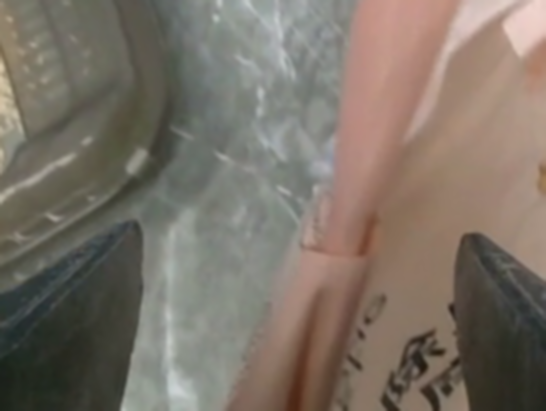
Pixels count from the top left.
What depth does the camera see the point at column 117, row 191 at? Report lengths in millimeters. 372 mm.
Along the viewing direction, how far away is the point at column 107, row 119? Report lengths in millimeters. 362 mm.
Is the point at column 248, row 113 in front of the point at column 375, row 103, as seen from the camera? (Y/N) N.
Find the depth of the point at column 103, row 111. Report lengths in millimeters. 363 mm.
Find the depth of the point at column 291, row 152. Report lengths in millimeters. 431 mm.
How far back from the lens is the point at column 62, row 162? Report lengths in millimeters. 357 mm.
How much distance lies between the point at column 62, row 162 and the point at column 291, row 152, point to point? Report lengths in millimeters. 127 mm.
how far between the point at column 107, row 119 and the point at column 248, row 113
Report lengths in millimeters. 101 mm.
